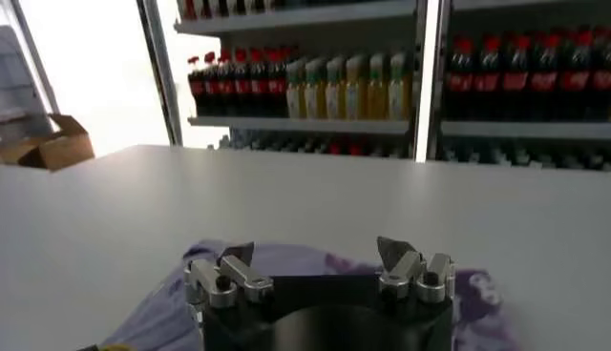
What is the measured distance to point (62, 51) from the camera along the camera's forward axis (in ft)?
7.485

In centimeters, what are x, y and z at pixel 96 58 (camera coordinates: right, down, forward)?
(-149.3, -86.4, 220.7)

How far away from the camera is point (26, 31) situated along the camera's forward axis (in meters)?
2.269

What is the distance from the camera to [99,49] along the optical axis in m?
2.167

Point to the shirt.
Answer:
(315, 258)

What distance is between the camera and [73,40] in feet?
7.247

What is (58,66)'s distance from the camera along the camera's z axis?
232.8 cm

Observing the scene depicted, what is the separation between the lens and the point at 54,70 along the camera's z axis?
234.6 centimetres

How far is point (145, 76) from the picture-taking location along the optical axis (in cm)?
213.5

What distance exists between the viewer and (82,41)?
2.190 m
